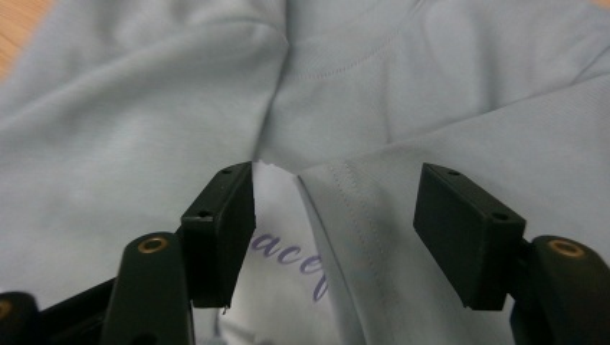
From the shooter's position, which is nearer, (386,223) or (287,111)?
(386,223)

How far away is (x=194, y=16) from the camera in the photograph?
0.545 feet

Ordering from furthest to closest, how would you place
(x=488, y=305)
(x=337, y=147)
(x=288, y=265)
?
(x=337, y=147), (x=288, y=265), (x=488, y=305)

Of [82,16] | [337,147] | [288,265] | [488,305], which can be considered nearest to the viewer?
[488,305]

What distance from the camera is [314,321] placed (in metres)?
0.10

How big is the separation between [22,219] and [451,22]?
8.88 inches

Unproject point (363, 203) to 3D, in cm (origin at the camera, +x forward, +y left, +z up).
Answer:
(11.6, -2.2, -1.2)

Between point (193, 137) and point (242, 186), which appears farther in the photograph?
point (193, 137)

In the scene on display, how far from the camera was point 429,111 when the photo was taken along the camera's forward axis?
0.14 meters

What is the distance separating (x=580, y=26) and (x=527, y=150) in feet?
0.21

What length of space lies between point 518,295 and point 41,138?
0.20 metres

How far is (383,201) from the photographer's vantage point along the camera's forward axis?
115 mm

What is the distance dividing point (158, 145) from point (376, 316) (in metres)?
0.12

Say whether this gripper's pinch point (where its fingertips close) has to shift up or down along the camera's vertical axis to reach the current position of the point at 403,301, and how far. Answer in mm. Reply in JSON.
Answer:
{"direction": "down", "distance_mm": 35}

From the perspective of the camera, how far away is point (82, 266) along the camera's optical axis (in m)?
0.14

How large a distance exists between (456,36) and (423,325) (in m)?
0.13

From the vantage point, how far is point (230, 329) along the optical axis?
105 mm

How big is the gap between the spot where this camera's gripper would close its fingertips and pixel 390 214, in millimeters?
24

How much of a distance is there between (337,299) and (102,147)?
131 mm

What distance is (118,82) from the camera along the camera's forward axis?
0.490 ft

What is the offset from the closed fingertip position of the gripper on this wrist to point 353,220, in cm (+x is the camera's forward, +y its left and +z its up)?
(0.1, -0.9, -1.1)

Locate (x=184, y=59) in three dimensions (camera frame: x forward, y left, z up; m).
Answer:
(0.154, 0.059, 0.056)

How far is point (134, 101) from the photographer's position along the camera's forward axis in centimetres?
15.5

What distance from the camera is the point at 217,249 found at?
7.1 centimetres

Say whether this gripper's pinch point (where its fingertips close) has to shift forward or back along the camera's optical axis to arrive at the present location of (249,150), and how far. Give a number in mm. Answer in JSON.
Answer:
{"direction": "forward", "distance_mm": 34}

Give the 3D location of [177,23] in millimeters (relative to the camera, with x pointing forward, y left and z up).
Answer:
(165, 67, 79)

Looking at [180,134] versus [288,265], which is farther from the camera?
[180,134]
